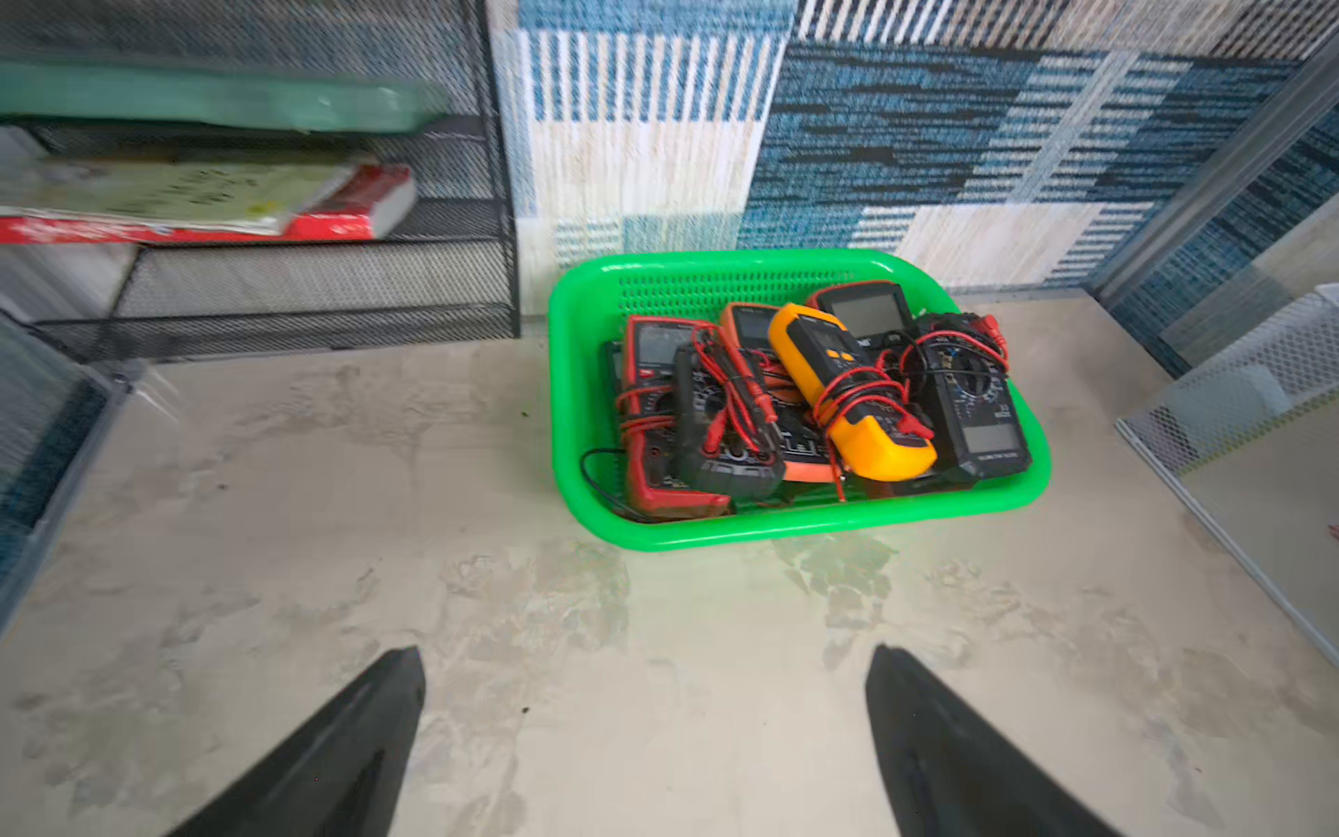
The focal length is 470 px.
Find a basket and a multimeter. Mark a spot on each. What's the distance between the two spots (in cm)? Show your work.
Basket: at (611, 289), depth ≈ 42.3 cm
Multimeter: at (881, 437), depth ≈ 28.8 cm
Gap in the image plane ≈ 21.2 cm
Depth gap = 42.3 - 28.8 = 13.5 cm
Total distance = sqrt(gap in the image plane^2 + depth gap^2) = sqrt(21.2^2 + 13.5^2) = 25.1 cm
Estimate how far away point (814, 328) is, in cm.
34.7
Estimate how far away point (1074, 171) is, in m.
0.518
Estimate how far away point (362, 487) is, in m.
0.387
